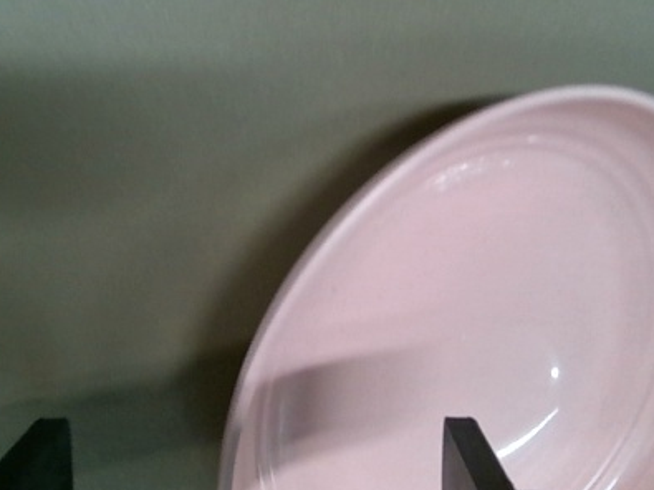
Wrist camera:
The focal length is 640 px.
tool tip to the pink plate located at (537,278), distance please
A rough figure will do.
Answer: 106 millimetres.
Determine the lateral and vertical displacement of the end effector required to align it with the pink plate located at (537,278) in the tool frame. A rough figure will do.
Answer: Right 89 millimetres and up 29 millimetres.
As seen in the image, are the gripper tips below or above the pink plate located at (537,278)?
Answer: Below.
